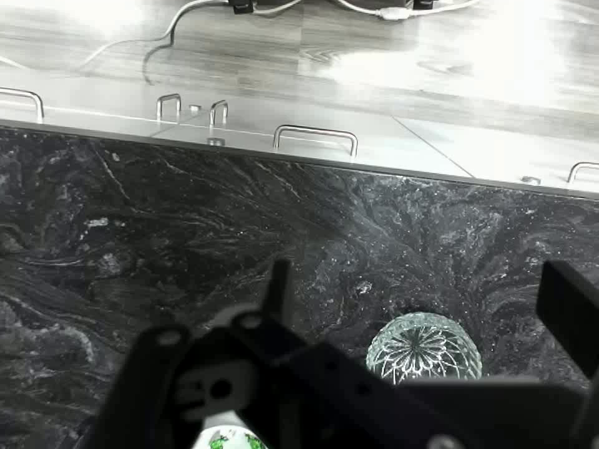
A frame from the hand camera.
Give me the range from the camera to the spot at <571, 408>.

0.085 metres

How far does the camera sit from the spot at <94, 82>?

0.461 metres

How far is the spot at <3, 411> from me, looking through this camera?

0.606 metres

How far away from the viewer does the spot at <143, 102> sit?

0.465 metres

